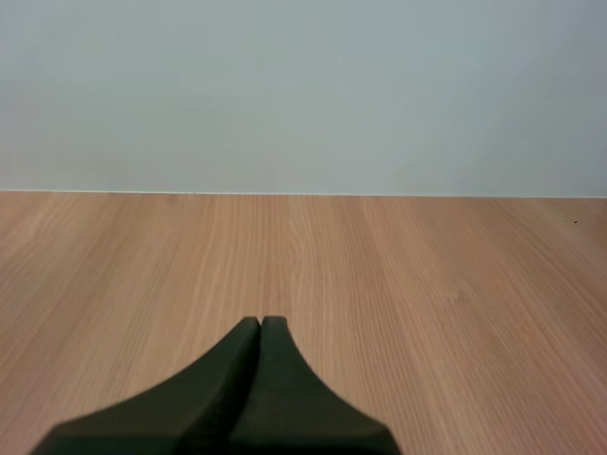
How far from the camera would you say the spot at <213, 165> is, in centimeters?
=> 41
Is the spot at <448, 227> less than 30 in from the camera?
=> yes
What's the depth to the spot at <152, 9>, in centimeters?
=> 32
